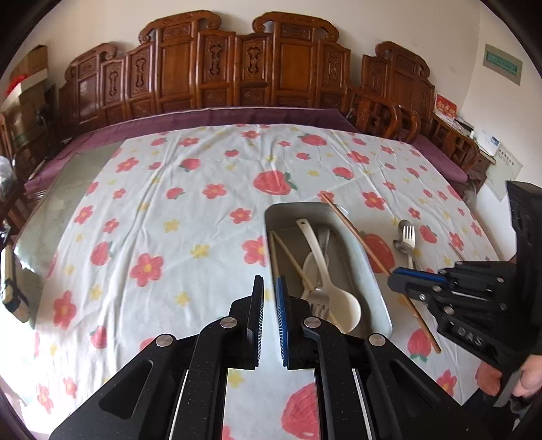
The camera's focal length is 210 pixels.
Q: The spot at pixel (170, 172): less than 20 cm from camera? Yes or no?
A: no
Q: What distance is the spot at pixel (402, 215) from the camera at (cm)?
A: 37.6
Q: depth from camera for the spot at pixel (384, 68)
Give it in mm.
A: 923
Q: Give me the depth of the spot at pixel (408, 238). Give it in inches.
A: 12.5
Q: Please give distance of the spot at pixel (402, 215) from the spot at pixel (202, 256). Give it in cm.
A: 39.2
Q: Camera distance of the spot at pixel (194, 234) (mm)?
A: 306
